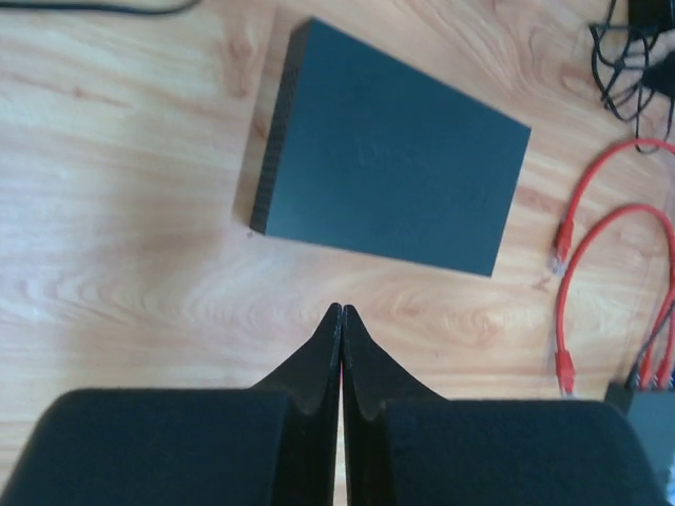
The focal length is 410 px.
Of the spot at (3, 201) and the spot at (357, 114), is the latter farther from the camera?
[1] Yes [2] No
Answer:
1
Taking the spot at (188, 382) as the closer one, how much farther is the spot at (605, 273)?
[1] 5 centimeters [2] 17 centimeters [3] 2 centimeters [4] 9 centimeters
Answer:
2
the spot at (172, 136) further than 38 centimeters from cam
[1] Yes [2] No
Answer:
2
